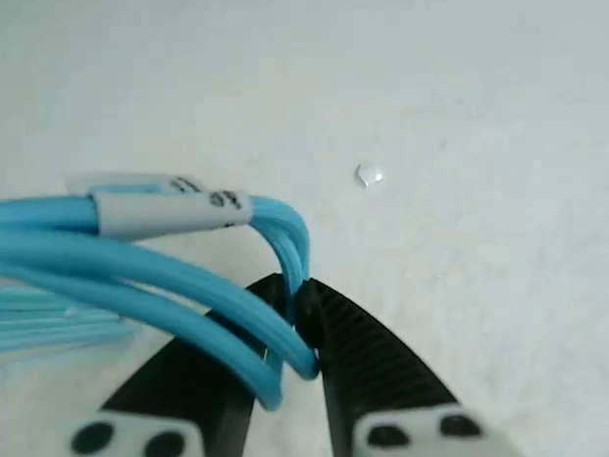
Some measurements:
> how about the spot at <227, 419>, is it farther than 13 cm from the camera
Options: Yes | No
No
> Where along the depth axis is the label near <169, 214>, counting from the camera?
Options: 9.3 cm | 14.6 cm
9.3 cm
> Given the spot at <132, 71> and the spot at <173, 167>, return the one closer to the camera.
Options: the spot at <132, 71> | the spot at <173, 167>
the spot at <173, 167>
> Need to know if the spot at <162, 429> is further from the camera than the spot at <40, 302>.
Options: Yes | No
No
